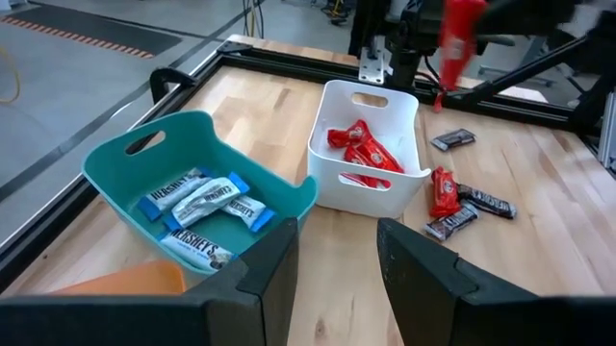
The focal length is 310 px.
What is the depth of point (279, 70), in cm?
63.2
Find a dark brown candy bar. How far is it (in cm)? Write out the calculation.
Pixel: (486, 202)
Endpoints: (458, 190), (515, 214)
Span in the image = √((515 - 458)² + (214 - 190)²) = 62 px
Real span ≈ 7.7 cm
Distance = focal length · real span / span in the image = 310 · 7.7 / 62 = 38.5 cm
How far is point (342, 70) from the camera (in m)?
0.662
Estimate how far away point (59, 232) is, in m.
0.311
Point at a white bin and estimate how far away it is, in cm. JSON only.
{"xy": [381, 202], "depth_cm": 35.8}
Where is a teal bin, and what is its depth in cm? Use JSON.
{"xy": [125, 174], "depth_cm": 33.0}
